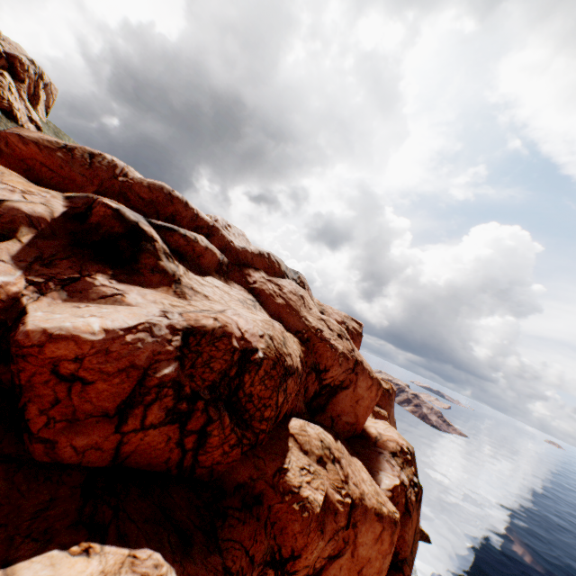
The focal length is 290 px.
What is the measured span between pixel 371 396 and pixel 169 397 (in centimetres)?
2906

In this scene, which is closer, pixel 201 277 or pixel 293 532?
pixel 293 532

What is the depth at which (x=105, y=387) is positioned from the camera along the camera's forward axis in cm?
1370

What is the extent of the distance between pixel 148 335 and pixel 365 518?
21.0m

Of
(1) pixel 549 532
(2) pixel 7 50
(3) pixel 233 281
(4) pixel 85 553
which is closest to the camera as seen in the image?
(4) pixel 85 553

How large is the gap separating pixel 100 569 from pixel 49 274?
14469 millimetres

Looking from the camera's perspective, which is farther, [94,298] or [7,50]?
[7,50]

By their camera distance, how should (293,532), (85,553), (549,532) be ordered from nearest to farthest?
1. (85,553)
2. (293,532)
3. (549,532)

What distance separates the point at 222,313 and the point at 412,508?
1208 inches

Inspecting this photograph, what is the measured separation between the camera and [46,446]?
41.1ft

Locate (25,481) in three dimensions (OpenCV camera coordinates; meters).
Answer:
(-10.38, 7.67, 11.39)

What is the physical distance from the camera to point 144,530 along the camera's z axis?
1147 cm

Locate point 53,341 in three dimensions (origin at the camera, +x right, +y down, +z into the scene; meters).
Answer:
(-10.16, 2.32, 12.48)

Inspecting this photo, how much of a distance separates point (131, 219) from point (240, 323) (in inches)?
472

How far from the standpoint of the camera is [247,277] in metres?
31.2

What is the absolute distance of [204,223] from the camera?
97.9 ft

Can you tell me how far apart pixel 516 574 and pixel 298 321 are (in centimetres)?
5915

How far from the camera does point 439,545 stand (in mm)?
46594

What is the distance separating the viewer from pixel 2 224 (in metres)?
16.6

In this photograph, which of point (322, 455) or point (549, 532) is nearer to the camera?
point (322, 455)

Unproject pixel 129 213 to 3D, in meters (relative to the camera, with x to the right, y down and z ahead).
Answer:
(-12.23, -5.72, 22.17)

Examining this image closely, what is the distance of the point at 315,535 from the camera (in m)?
17.4

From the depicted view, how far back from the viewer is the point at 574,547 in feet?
221
